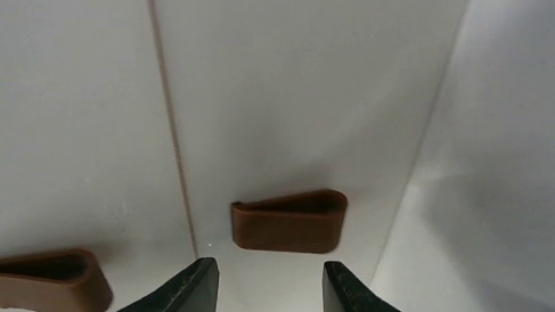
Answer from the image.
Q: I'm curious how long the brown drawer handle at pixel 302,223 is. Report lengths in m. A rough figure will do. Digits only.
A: 0.03
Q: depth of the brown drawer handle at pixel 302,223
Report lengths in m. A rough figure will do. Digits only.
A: 0.14
